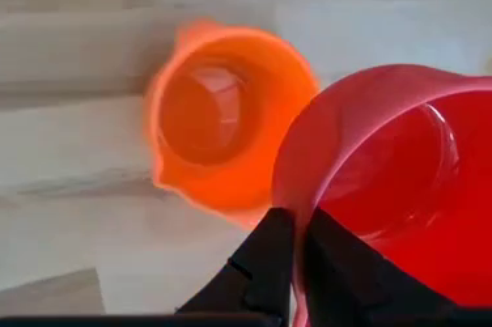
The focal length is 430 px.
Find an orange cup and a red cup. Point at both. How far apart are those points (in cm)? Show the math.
Orange cup: pixel (234, 85), depth ≈ 23.3 cm
Red cup: pixel (440, 157), depth ≈ 14.7 cm
Offset in the image plane ≈ 8.5 cm
Depth offset = 23.3 − 14.7 = 8.6 cm
Total distance = √(offset in the image plane² + depth offset²) = √(8.5² + 8.6²) = 12.1 cm
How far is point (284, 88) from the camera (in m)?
0.21
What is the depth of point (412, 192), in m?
0.15
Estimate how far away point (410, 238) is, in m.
0.15
